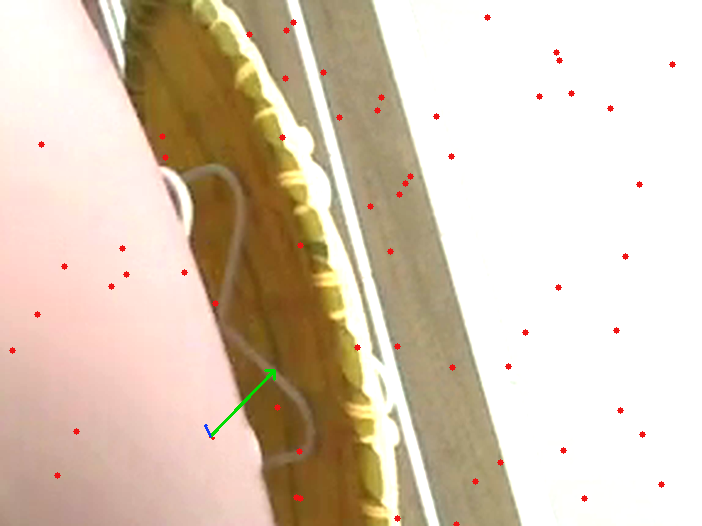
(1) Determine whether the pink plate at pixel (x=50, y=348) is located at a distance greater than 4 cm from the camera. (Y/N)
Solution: Y
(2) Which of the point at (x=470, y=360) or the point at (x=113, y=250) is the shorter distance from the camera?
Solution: Closer: the point at (x=113, y=250)
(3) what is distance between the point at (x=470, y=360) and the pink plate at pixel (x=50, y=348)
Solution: Looks like 50.4 cm.
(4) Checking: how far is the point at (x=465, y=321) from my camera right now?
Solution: About 57.0 cm.
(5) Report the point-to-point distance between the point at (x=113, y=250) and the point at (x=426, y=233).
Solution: Estimated: 48.0 cm.
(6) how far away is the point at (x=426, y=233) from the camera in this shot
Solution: Estimated at 55.6 cm.
